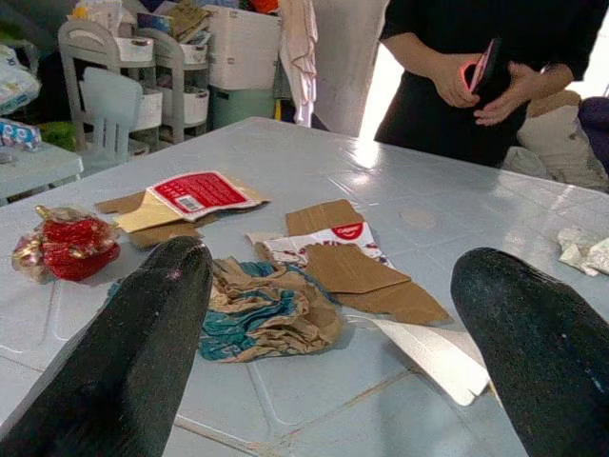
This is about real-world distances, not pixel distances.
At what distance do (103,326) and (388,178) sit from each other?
59.5cm

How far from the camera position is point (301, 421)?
8.18 inches

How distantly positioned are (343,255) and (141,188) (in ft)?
0.81

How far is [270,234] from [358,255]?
3.45 inches

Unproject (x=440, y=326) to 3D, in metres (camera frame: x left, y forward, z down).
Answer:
(-0.099, 0.287, 0.073)

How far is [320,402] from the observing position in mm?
221

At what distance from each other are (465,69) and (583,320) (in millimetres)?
822

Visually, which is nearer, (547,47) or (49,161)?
(547,47)

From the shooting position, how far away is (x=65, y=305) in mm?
256

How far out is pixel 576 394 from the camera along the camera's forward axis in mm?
62

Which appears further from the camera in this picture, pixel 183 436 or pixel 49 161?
pixel 49 161

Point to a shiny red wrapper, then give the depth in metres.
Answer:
(67,246), 0.257 metres

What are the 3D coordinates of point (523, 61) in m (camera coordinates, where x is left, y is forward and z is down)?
(-0.459, 0.814, -0.351)

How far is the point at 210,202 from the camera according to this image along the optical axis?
0.40 meters

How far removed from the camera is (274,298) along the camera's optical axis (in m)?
0.23

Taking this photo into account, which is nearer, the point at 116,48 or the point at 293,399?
the point at 293,399

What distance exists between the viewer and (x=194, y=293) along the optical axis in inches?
3.40

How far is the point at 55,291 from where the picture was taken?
26.6cm
